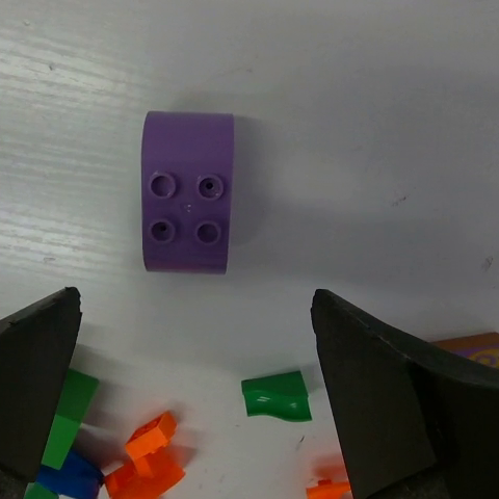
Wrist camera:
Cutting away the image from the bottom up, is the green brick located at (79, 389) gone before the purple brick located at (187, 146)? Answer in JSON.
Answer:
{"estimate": "yes"}
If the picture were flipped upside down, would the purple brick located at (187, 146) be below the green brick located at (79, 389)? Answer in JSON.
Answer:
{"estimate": "yes"}
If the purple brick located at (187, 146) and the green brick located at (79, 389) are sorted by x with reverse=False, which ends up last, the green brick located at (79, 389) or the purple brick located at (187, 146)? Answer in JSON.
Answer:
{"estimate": "the purple brick"}
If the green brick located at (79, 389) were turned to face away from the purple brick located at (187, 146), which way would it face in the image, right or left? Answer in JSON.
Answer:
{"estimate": "left"}
